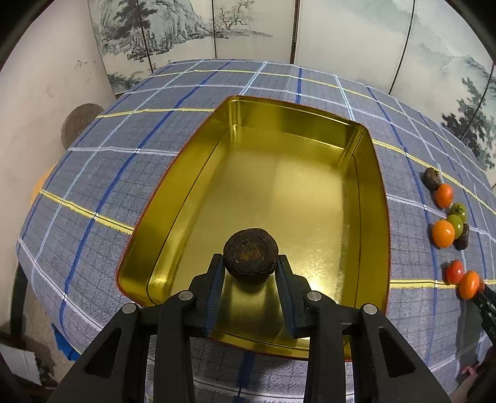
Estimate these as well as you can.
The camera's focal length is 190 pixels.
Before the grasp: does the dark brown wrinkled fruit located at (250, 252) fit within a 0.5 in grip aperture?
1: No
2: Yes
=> 1
